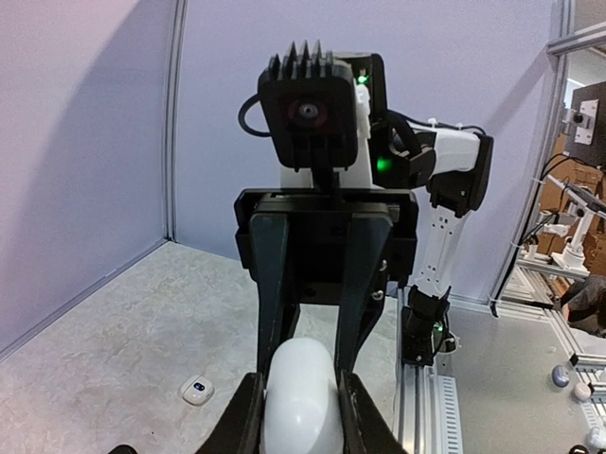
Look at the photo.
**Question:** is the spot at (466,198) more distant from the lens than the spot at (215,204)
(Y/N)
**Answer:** N

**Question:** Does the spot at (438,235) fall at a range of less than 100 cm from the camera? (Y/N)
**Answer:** Y

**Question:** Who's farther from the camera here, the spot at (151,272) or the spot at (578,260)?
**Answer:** The spot at (578,260) is more distant.

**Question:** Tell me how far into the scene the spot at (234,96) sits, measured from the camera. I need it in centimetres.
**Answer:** Somewhere near 81.2 cm.

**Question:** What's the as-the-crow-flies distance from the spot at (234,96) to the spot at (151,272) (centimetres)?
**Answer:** ~52.0 cm

